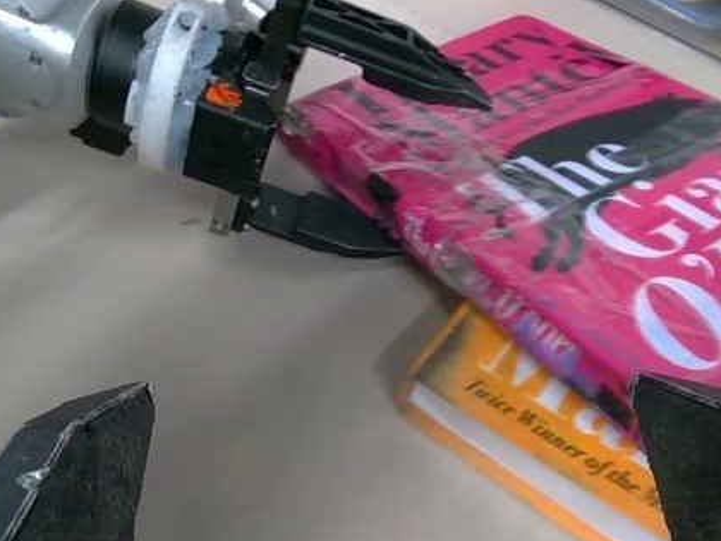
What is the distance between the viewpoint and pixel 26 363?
25.1 cm

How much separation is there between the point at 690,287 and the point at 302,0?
0.554ft

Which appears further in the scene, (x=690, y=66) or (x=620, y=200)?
(x=690, y=66)

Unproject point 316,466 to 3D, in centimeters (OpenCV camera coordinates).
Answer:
(-1.6, 7.1, 24.1)

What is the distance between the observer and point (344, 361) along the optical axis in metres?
0.271

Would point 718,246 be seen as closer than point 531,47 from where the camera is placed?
Yes

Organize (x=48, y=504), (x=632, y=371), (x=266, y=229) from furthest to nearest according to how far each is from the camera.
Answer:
1. (x=266, y=229)
2. (x=632, y=371)
3. (x=48, y=504)

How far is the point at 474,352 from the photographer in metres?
0.251

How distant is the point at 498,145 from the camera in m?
0.308

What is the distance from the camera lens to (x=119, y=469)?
85 millimetres

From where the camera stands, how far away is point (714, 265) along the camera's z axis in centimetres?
25.3

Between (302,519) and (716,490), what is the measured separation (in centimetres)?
17.1

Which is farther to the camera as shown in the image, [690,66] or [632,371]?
[690,66]

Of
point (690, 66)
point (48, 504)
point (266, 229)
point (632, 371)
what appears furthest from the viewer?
point (690, 66)

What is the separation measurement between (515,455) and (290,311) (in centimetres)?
10.7

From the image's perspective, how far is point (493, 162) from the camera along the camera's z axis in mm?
298

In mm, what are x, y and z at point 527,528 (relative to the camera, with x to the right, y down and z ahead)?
(59, 91, 236)

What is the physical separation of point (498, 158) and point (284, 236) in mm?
99

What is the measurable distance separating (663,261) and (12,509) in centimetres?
24.2

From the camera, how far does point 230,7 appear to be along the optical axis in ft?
0.851

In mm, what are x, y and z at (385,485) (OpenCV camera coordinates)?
(9, 78, 240)

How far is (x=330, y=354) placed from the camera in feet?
0.895
